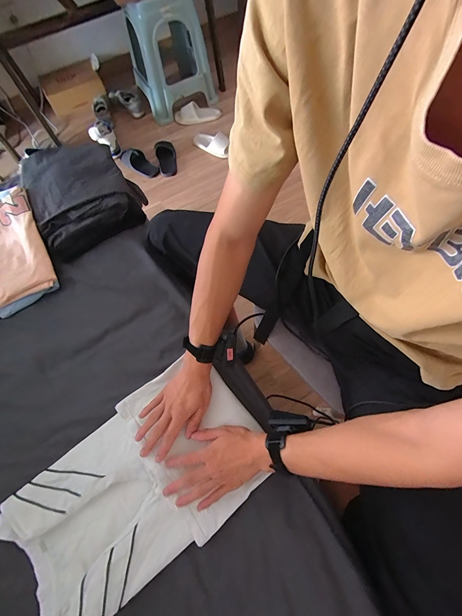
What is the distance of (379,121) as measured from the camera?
0.208 meters

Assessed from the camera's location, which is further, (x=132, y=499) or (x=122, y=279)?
(x=122, y=279)

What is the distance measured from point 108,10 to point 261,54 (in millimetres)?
1981

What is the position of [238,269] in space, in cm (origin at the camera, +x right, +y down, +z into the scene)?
(1.2, -6.4, 44.2)

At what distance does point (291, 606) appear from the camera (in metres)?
0.444

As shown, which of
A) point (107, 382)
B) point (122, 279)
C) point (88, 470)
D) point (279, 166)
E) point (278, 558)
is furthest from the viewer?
point (122, 279)

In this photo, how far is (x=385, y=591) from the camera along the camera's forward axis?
0.414 metres

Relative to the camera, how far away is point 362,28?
7.08 inches

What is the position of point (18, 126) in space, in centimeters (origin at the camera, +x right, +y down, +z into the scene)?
(-134.6, -114.9, 170.1)

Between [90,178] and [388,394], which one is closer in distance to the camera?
[388,394]

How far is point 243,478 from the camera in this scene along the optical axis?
1.511 feet

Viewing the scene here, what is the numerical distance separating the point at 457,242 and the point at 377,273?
92 millimetres

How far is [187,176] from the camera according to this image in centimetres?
138.8

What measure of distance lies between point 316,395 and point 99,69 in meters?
2.170

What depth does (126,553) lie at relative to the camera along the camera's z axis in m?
0.460

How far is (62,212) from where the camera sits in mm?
697

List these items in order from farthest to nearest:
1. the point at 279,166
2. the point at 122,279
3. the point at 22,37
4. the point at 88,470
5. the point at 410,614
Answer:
the point at 22,37 → the point at 122,279 → the point at 88,470 → the point at 410,614 → the point at 279,166

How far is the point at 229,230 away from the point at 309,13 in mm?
226

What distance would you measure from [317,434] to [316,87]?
1.358 feet

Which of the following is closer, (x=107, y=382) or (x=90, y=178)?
(x=107, y=382)

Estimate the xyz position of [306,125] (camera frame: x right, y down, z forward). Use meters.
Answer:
(0.070, -0.169, 0.248)

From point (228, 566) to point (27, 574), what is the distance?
1.164 feet

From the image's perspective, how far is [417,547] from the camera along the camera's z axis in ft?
1.411
